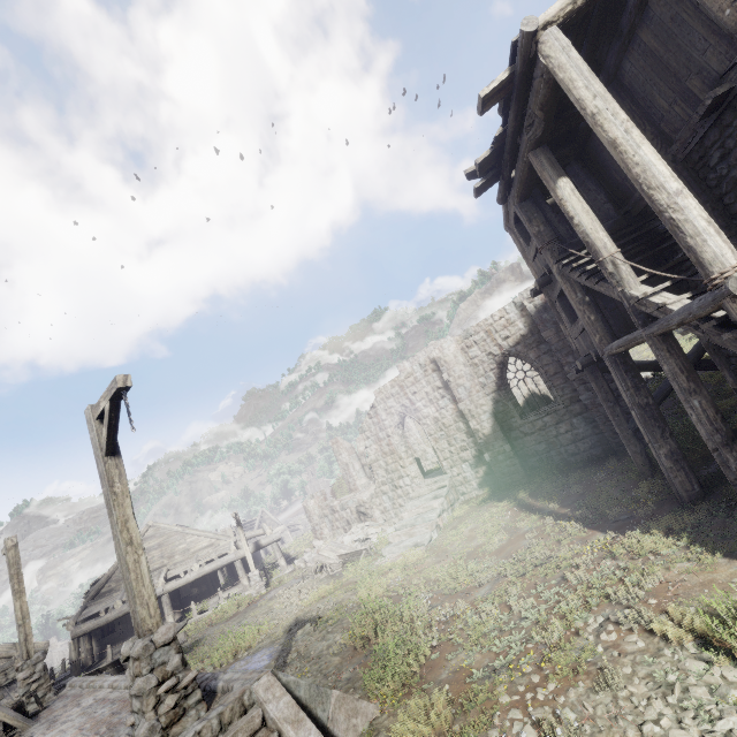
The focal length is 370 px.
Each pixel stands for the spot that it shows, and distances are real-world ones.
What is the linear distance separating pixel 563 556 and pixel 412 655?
4102 mm

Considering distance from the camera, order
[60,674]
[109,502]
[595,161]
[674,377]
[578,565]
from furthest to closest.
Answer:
[60,674], [595,161], [578,565], [674,377], [109,502]

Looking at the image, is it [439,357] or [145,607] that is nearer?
[145,607]

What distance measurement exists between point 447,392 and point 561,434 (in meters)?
5.53

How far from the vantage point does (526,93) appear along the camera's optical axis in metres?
8.04

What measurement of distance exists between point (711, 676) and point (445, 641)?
4.43m

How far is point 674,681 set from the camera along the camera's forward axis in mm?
4203

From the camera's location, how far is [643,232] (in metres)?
8.73

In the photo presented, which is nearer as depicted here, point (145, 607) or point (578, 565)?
point (145, 607)

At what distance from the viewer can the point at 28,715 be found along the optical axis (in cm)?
912

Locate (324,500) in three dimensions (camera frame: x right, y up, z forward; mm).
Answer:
(-3113, -9258, 25875)

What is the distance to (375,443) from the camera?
22.0 m

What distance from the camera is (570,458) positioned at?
15.7m

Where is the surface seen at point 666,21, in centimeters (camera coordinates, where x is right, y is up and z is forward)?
(525, 612, 650)

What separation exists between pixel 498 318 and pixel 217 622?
2037 cm

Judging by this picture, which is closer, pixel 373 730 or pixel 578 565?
pixel 373 730

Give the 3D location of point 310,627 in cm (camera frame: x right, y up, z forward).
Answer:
(-184, -819, 1168)

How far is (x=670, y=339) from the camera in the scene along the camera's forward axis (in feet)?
23.0

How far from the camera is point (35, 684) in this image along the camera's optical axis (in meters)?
10.5

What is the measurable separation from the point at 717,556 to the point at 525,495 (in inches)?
374

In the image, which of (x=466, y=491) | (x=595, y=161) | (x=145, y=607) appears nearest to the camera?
(x=145, y=607)

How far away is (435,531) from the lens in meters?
16.2

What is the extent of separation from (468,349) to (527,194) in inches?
353
